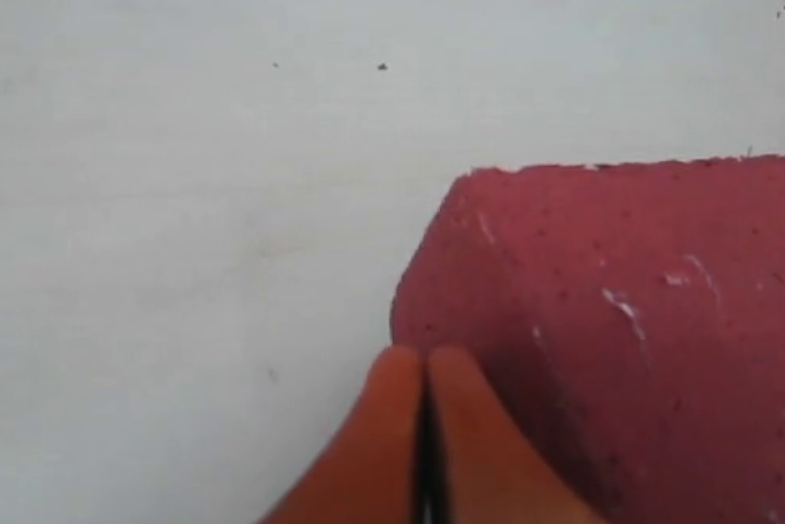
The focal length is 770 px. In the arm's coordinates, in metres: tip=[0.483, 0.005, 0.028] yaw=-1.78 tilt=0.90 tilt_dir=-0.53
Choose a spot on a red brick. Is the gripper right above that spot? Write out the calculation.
Red brick: pixel (697, 332)
Where the gripper would land: (337, 457)
Offset right in the picture ≈ 0.031 m
Offset up in the picture ≈ 0.008 m
Picture right, in the arm's axes = (cos(yaw), sin(yaw)) = (cos(-1.78), sin(-1.78)) = (-0.208, -0.978)
Picture up, in the arm's axes = (-sin(yaw), cos(yaw)) = (0.978, -0.208)
Move = offset right * picture right + offset up * picture up = 0.031 * (-0.208, -0.978) + 0.008 * (0.978, -0.208) = (0.001, -0.032) m
New position = tip + move = (0.483, 0.005) + (0.001, -0.032) = (0.484, -0.027) m
Distance to move = sqrt(0.001^2 + (-0.032)^2) = 0.032 m
Lined up (within 0.02 m)? 0.032 >= 0.02, so no
